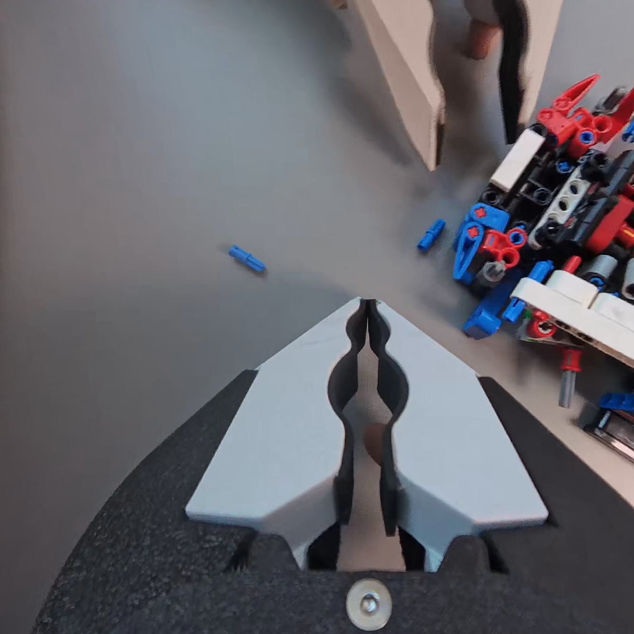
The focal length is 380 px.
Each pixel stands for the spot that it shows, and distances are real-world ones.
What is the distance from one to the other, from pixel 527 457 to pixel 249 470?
5.3cm

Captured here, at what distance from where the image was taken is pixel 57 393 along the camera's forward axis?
17.7 cm

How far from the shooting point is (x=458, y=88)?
172 mm

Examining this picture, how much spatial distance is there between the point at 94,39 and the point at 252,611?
242mm

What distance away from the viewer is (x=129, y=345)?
176 millimetres

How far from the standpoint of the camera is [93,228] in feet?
0.613

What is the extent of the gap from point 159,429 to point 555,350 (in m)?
0.170

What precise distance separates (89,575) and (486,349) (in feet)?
0.468

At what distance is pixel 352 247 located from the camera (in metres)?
0.168

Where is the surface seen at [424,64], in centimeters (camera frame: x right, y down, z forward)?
(3.8, -8.6, 13.1)

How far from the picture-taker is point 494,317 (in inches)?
5.34

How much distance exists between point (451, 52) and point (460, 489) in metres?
0.192

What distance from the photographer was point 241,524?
0.064m

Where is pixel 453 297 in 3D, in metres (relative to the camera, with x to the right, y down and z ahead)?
(0.060, -0.008, 0.158)

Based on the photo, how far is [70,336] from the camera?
180 millimetres

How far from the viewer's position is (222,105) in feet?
0.614

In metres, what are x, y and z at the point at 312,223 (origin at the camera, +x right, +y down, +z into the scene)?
(0.000, -0.040, 0.173)

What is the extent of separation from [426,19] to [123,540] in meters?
0.160
